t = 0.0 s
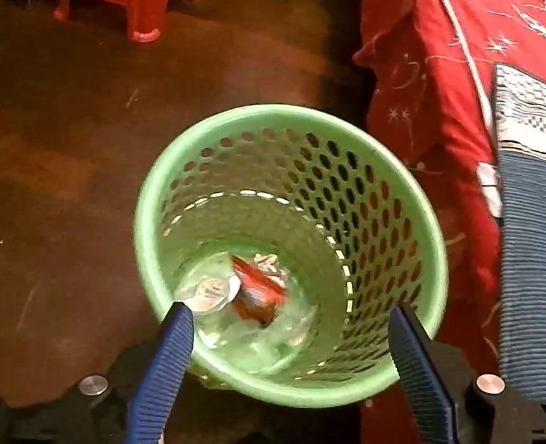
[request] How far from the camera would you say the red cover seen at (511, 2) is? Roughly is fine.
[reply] Approximately 60 centimeters.
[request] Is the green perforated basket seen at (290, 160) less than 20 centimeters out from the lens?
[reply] No.
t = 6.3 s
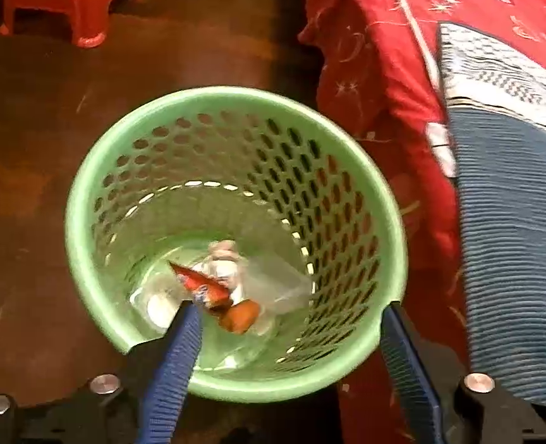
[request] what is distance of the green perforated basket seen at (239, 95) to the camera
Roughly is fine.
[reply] Approximately 35 centimeters.
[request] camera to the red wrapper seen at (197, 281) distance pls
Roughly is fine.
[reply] Approximately 41 centimeters.
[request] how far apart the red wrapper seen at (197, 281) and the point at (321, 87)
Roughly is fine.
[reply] Approximately 45 centimeters.
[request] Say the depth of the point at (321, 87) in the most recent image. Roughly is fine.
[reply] Approximately 69 centimeters.
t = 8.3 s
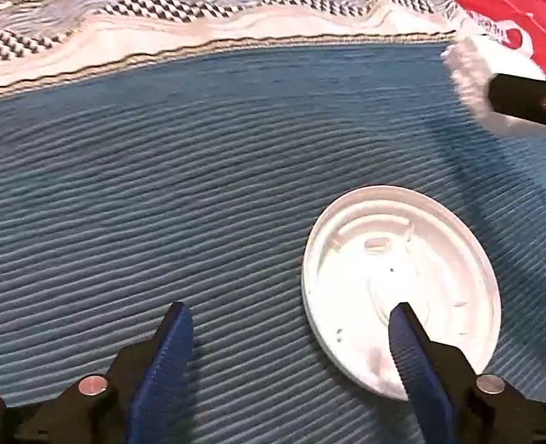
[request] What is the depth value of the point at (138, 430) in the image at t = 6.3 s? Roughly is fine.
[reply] Approximately 6 centimeters.
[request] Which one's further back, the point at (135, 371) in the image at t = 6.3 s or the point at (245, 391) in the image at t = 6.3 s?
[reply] The point at (245, 391) in the image at t = 6.3 s.
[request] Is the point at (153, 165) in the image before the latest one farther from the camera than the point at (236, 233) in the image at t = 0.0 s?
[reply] No.
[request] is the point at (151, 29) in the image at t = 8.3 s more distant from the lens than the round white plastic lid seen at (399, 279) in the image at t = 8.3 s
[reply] Yes.
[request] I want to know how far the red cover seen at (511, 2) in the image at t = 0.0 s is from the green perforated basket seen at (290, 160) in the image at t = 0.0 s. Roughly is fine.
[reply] Approximately 64 centimeters.
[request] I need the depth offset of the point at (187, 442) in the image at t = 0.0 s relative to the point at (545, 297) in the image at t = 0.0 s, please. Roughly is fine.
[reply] Approximately 30 centimeters.
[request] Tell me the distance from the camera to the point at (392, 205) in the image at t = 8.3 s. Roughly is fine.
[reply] Approximately 17 centimeters.
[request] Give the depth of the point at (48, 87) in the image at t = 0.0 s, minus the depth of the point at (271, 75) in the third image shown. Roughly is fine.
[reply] 58 centimeters.
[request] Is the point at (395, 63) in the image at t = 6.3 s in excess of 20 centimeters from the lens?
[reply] Yes.
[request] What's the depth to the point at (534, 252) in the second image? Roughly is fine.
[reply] Approximately 23 centimeters.
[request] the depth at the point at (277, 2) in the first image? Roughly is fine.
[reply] Approximately 125 centimeters.
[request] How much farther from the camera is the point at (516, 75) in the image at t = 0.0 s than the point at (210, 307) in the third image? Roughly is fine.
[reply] 26 centimeters.
